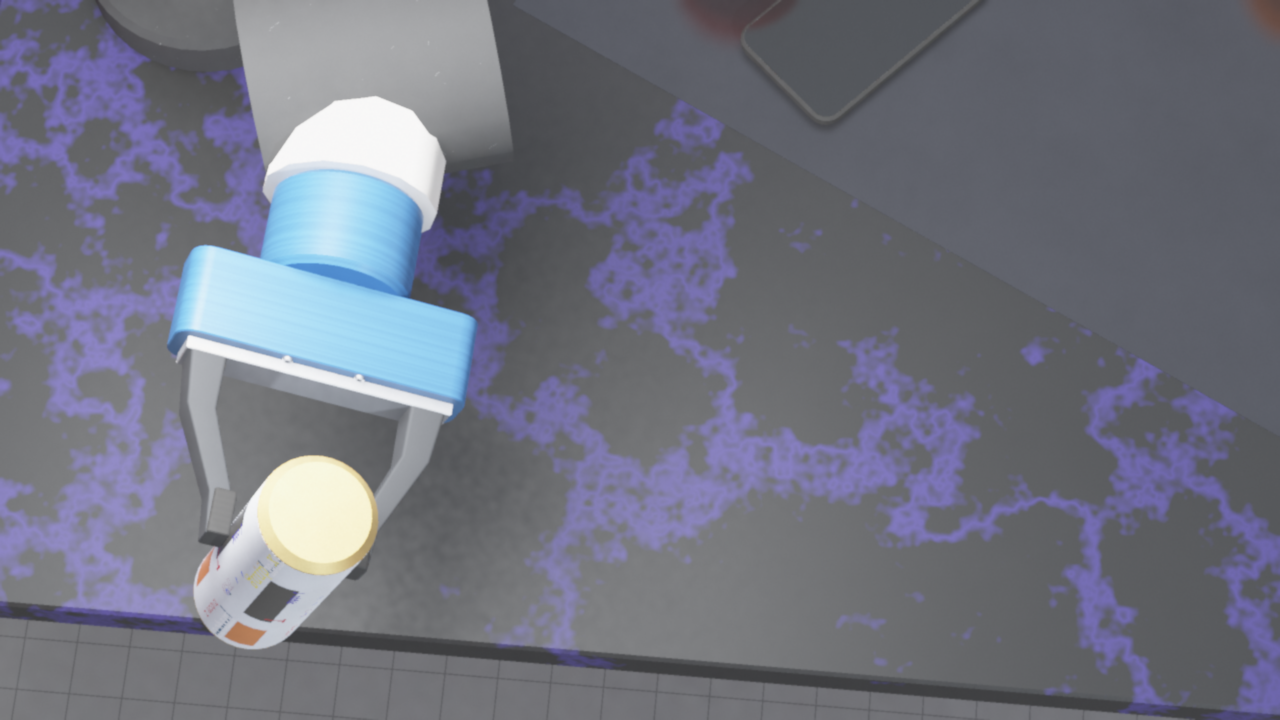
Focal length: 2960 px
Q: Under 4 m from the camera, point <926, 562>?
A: yes
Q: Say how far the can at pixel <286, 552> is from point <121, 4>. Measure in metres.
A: approx. 0.50 m
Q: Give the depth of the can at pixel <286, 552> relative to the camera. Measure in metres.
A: approx. 1.25 m
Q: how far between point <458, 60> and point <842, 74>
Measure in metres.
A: approx. 0.34 m
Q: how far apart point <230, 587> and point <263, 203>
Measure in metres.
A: approx. 0.37 m
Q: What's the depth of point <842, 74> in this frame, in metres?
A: approx. 1.65 m
